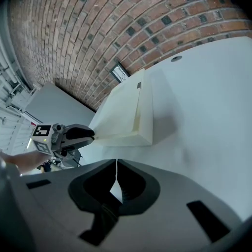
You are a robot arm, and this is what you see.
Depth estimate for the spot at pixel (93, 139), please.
approx. 0.219 m

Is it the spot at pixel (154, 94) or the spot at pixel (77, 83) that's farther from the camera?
the spot at pixel (77, 83)

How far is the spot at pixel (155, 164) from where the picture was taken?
approx. 0.139 m

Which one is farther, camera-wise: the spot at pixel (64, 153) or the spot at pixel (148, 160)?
the spot at pixel (64, 153)

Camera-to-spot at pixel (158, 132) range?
approx. 0.173 m

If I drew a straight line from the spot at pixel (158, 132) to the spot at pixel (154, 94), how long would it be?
approx. 0.147 m

